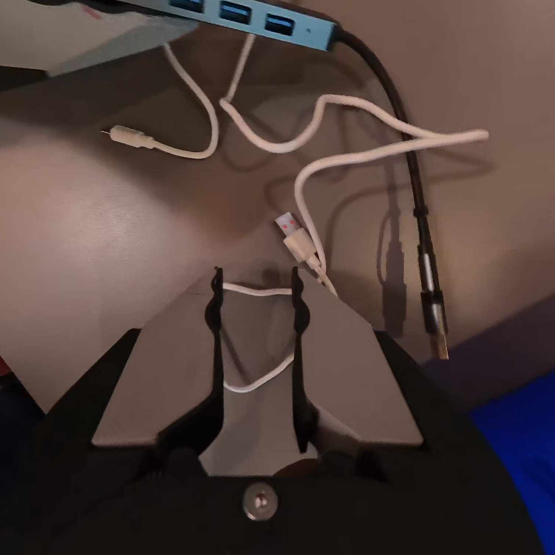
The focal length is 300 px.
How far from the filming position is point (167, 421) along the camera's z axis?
62mm

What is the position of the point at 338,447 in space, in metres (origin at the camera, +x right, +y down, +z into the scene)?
(0.013, 0.039, 0.065)

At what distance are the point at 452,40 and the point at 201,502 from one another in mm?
228

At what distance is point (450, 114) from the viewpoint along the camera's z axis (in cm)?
17.5

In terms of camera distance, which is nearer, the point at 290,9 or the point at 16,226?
the point at 290,9

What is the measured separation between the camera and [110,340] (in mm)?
191

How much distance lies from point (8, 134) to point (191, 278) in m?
0.14

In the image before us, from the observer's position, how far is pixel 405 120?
0.557ft

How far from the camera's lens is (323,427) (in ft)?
0.22

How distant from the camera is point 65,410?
0.06 metres

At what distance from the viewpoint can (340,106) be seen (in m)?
0.18

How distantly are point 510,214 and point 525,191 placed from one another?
0.046 ft

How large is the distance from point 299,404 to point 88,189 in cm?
18.8

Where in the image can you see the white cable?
(261, 291)

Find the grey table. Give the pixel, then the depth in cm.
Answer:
[59, 220], 18.4 cm

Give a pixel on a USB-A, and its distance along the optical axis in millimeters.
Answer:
[293,235], 173 millimeters

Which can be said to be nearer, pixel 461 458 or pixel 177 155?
pixel 461 458

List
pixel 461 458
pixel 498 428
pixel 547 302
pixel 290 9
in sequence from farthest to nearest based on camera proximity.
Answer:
pixel 547 302
pixel 498 428
pixel 290 9
pixel 461 458

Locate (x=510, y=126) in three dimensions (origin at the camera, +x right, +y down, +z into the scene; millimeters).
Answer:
(124, -79, 175)

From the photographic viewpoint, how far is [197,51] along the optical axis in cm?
17.4
